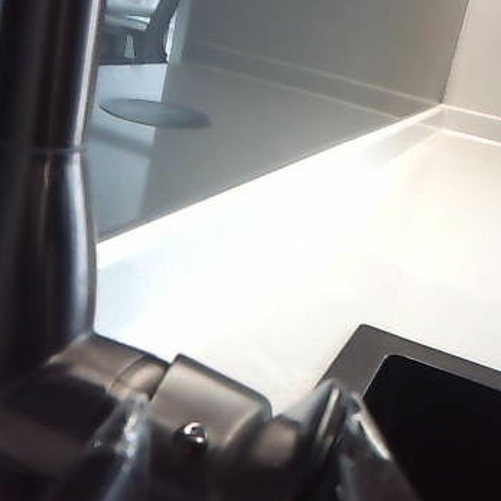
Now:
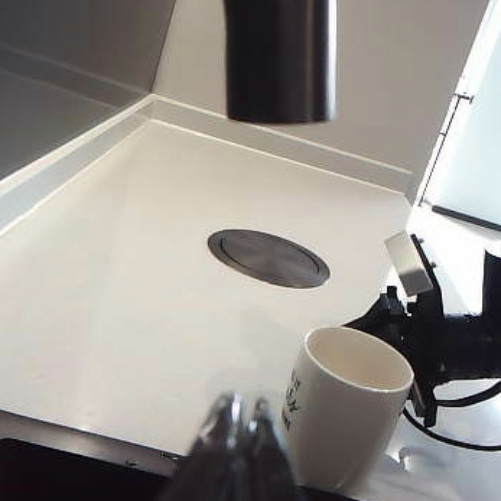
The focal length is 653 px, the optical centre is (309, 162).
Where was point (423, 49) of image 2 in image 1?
out of view
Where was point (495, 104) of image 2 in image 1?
out of view
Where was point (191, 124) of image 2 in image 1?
[488, 133]
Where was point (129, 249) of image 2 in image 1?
[460, 223]
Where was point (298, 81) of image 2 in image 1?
out of view
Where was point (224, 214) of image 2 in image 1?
out of view
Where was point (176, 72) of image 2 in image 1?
[472, 80]
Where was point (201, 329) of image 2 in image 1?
out of view
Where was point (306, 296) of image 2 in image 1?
out of view
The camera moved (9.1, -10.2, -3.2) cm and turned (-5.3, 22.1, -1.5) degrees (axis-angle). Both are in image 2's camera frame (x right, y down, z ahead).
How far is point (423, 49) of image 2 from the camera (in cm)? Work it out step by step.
Match in image 1: out of view, so can't triangulate
Depth by eye ≈ 137.3 cm
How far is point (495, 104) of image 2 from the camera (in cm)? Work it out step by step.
Match in image 1: out of view, so can't triangulate
Depth by eye ≈ 438.2 cm
